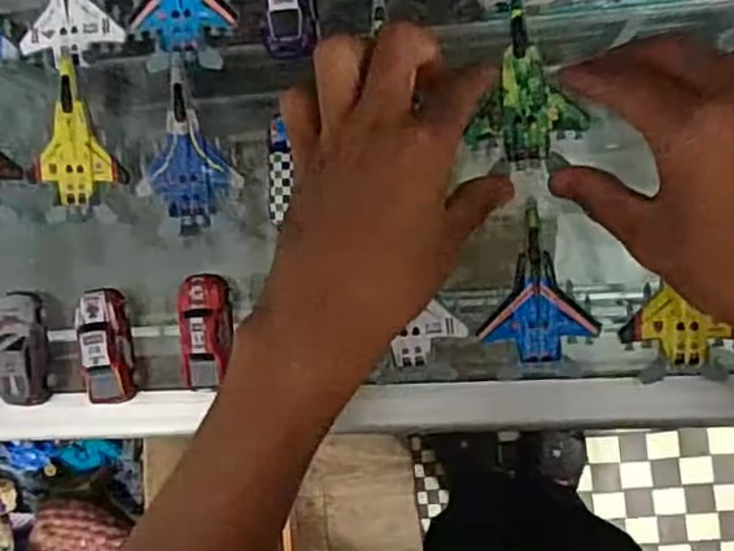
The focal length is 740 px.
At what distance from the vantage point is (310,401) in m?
0.299

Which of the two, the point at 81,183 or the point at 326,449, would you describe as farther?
the point at 326,449

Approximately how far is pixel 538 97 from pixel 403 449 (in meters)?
1.216

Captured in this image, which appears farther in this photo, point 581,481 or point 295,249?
point 581,481

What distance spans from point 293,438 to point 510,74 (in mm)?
208

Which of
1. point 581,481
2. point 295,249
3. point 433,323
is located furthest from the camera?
point 581,481

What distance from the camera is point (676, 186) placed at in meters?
0.309

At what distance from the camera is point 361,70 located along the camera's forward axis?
0.328 meters

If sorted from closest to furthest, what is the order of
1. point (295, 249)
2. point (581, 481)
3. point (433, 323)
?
point (295, 249), point (433, 323), point (581, 481)

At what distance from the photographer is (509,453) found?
4.671 ft

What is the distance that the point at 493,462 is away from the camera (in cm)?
141.4

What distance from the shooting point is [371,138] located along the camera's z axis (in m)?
0.315

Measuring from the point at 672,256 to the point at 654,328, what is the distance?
0.214 ft

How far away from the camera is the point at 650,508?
1.430m

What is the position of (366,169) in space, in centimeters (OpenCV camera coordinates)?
(0.0, -4.4, 31.4)

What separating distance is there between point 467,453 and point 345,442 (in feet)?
0.879

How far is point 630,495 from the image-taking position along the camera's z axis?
4.710 ft

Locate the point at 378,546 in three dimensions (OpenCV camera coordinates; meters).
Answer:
(0.022, 0.548, 1.473)

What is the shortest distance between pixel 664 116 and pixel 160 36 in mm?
259

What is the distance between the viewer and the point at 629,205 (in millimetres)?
333

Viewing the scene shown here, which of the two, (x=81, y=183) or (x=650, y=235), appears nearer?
(x=650, y=235)

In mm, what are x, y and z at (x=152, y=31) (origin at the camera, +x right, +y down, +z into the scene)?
(-116, -131, 403)

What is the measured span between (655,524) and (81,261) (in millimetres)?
1163
